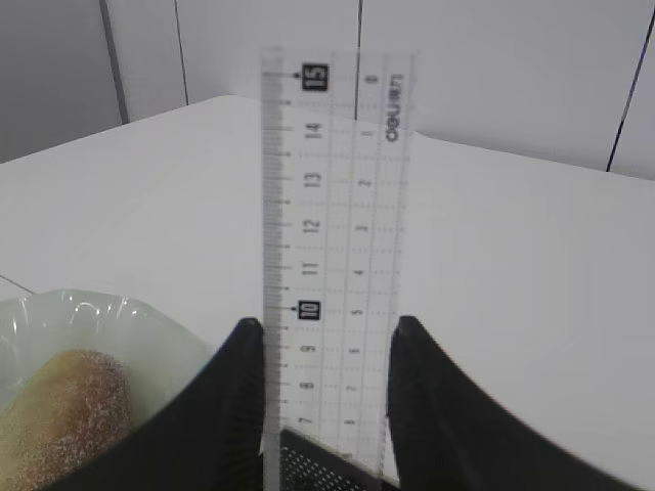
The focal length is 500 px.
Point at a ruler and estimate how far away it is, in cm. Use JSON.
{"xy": [335, 107], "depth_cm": 9.4}
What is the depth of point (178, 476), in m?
0.062
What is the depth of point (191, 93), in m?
1.089
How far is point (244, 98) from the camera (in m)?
1.001
